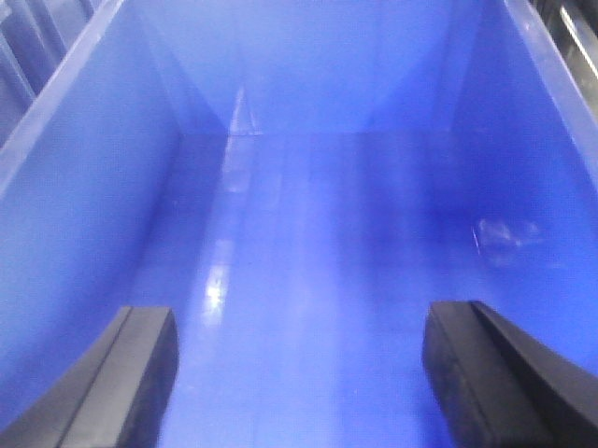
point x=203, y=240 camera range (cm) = 43
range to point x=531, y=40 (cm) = 33
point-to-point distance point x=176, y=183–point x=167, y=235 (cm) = 7
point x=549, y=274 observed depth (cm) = 29
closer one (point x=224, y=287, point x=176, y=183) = point x=224, y=287
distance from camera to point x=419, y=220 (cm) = 43
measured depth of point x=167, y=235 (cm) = 44
